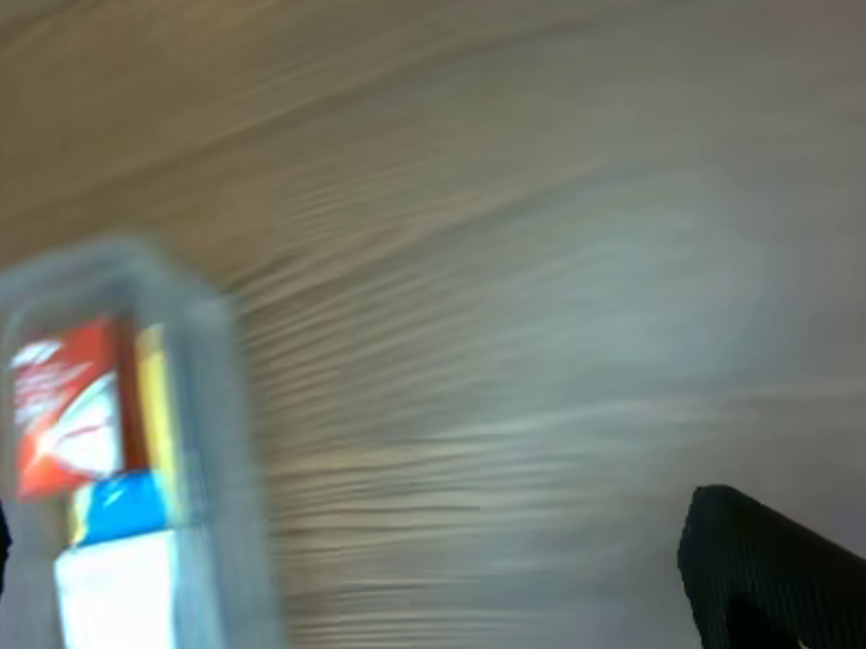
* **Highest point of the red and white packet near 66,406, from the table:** 7 centimetres
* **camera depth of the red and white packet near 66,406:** 40 centimetres
